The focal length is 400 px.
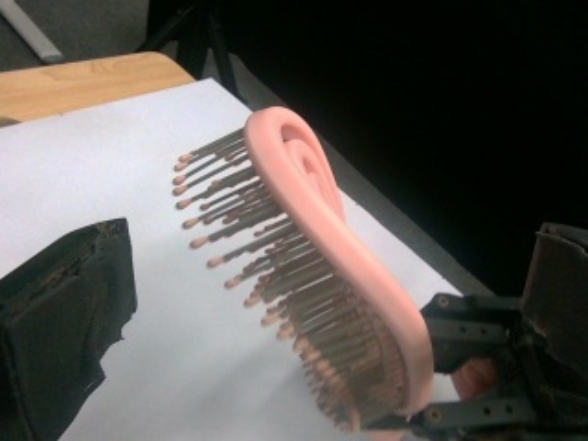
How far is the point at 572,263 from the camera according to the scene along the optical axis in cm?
7.7

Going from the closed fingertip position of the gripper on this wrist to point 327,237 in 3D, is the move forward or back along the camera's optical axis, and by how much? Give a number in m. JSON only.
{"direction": "back", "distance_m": 0.036}

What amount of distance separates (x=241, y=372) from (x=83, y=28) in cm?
174.0

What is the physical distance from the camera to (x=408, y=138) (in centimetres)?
109.3

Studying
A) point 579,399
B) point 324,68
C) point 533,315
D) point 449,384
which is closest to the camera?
point 533,315

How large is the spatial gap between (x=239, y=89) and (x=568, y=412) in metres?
1.52

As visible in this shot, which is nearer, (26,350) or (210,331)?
(26,350)

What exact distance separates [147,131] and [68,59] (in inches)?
51.23

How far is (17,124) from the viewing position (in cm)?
35.3

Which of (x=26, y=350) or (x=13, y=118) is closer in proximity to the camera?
(x=26, y=350)

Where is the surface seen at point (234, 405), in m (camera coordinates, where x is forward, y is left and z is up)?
(0.273, 0.041, -0.127)

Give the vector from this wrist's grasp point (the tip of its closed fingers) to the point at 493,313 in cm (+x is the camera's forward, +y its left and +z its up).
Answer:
(8.6, -9.1, -3.9)

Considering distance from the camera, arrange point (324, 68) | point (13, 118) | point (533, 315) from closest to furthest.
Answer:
point (533, 315), point (13, 118), point (324, 68)

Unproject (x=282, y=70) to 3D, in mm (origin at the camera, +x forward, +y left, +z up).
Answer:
(1294, 38, 486)

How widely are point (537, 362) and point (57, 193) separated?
1.141ft

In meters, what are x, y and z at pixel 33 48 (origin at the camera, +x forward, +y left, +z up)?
(1.336, 0.880, 0.582)

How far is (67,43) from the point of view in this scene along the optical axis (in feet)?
4.84

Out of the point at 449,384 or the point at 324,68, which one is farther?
the point at 324,68

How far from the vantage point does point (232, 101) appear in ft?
1.65

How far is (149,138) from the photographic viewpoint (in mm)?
405

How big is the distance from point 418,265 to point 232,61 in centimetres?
128.9

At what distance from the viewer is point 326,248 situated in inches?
3.06

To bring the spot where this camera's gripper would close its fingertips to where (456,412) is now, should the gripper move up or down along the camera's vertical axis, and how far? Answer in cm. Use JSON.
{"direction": "down", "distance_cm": 7.4}

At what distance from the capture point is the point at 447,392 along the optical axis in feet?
1.13

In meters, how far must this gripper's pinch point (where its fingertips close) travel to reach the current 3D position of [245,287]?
0.23

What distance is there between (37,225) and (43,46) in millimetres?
1373

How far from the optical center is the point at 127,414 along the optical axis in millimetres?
245
